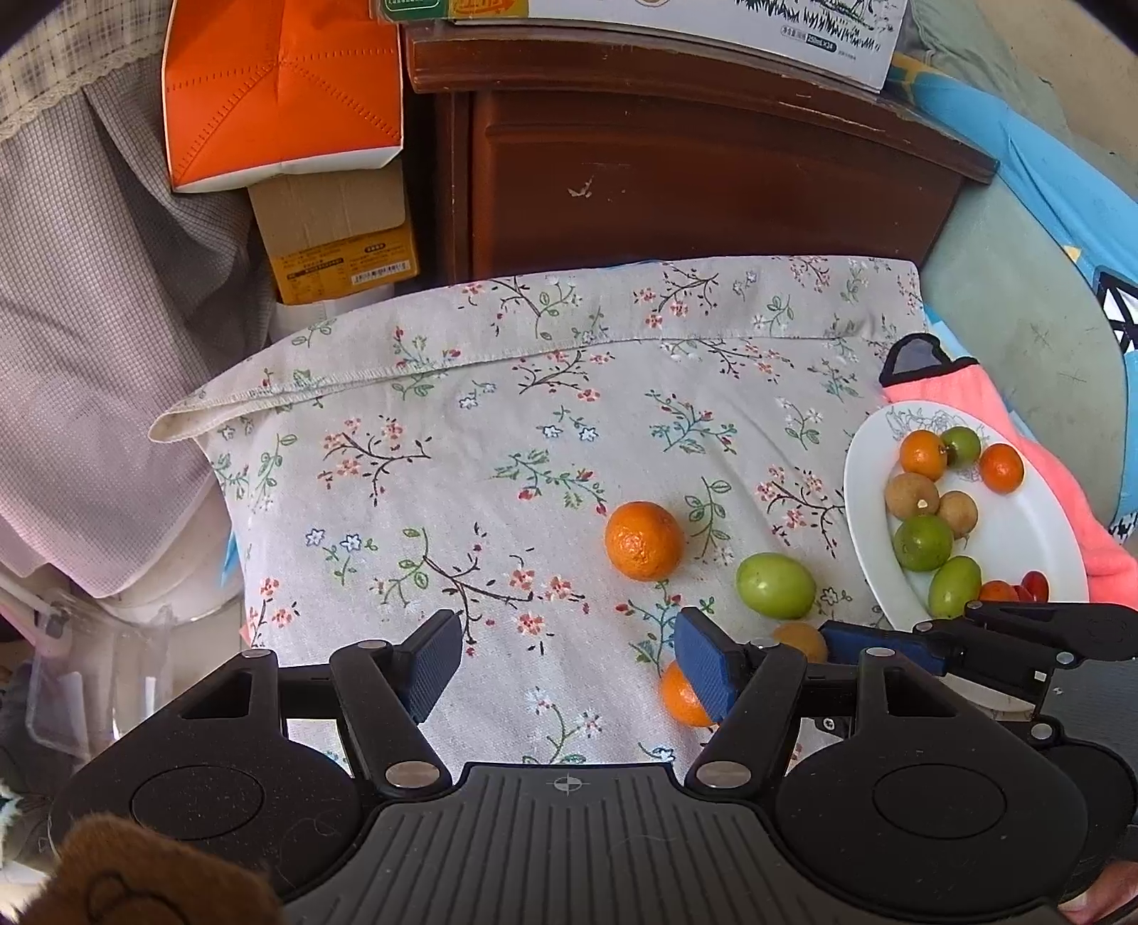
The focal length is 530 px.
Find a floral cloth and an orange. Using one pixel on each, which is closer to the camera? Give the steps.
Floral cloth: pixel (420, 454), depth ≈ 25.2 cm
Orange: pixel (646, 541), depth ≈ 20.5 cm
Compare the depths: 20.5 < 25.2
Closer: orange
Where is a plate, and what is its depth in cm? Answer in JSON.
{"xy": [1021, 531], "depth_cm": 25.0}
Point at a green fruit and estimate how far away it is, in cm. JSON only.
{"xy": [776, 585], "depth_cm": 20.5}
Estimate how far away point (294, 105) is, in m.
0.238
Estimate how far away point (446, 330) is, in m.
0.282
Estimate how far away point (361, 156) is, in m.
0.284
